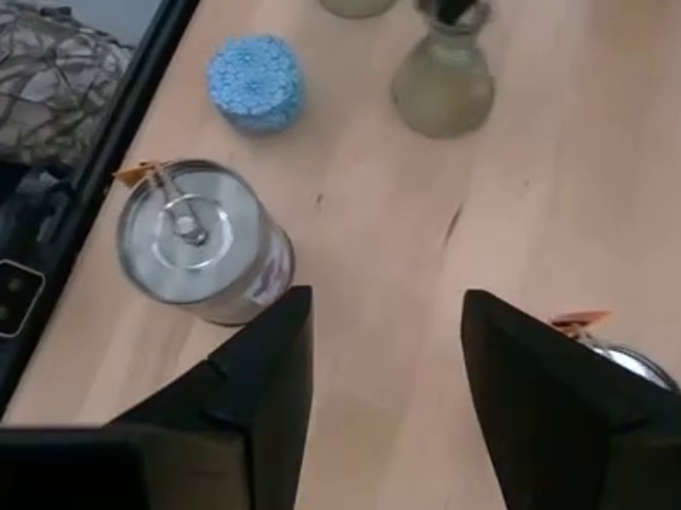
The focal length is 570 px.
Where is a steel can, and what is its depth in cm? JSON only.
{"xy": [203, 244], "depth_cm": 27.4}
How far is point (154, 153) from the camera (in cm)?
39.4
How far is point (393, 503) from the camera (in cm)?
31.0
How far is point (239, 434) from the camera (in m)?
0.058
